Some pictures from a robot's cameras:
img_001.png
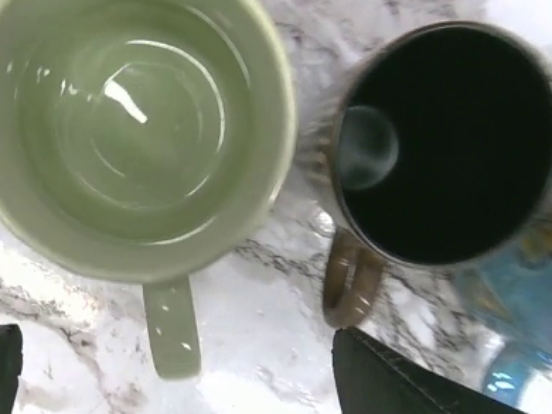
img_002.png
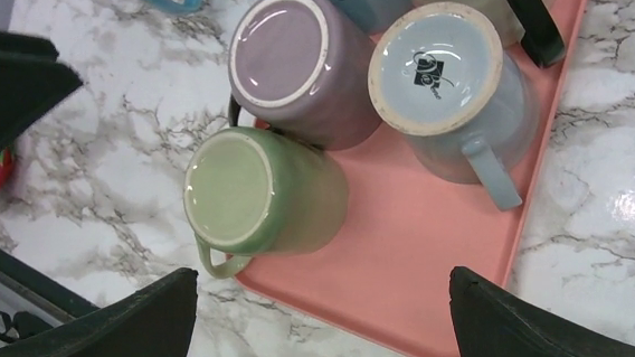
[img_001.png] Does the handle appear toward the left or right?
left
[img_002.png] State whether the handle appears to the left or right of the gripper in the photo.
right
